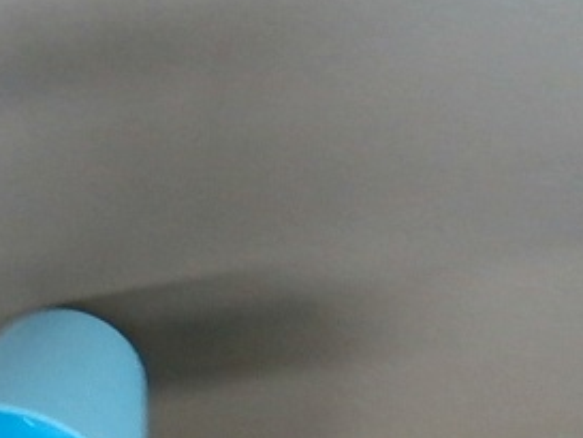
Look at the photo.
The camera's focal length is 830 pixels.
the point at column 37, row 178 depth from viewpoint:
10.5 inches
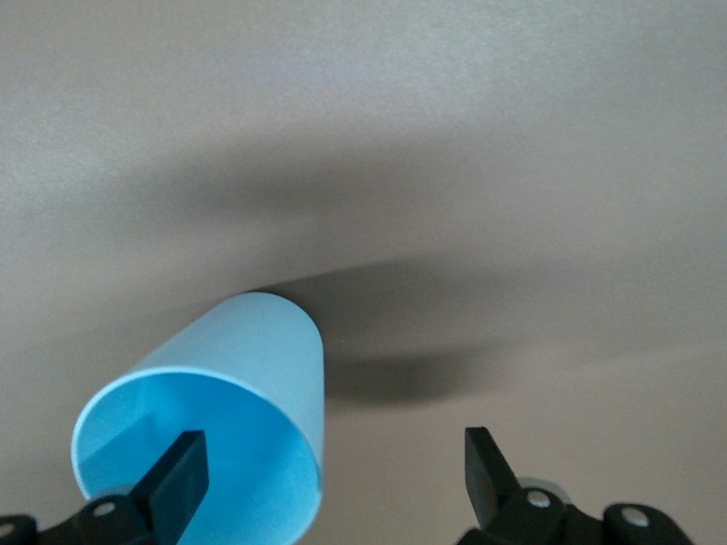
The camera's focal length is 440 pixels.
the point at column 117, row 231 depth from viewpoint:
7.5 inches
